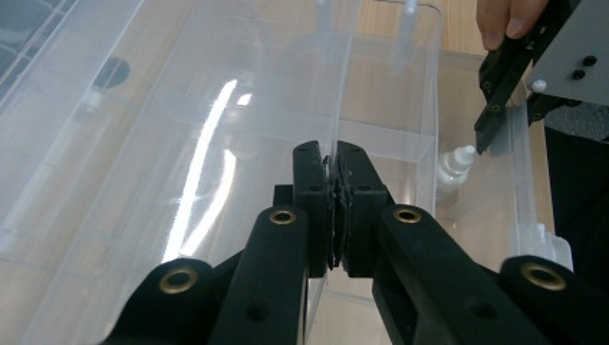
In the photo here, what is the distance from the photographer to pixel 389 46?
391 mm

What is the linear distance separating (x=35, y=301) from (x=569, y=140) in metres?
0.622

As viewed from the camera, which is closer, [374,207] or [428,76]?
[374,207]

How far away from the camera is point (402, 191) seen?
0.309m

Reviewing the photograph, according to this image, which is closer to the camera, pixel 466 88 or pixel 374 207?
pixel 374 207

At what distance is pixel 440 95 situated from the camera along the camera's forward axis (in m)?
0.357

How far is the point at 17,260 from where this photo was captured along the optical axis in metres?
0.295

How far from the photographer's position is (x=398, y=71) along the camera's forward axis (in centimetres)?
37.5

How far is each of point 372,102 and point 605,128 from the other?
1107 millimetres

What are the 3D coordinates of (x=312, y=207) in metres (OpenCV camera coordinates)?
(0.002, 0.009, 0.084)

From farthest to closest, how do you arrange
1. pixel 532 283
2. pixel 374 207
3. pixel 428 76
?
pixel 428 76 > pixel 374 207 > pixel 532 283

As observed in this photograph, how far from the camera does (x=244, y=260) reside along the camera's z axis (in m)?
0.062

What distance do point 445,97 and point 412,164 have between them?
0.327 ft

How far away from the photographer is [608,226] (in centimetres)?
32.4

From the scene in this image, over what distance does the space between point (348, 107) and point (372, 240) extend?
0.289 metres

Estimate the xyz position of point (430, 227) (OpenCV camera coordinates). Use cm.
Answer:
(2.9, 1.3, 7.1)

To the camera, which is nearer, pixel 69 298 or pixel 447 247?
pixel 447 247

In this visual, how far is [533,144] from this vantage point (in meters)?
0.326

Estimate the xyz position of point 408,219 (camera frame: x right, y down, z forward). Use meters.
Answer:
(0.026, 0.012, 0.077)

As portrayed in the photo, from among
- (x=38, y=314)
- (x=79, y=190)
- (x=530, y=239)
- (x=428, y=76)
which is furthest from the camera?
(x=428, y=76)

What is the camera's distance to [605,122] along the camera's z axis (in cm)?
101.1

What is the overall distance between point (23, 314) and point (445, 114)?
455 mm
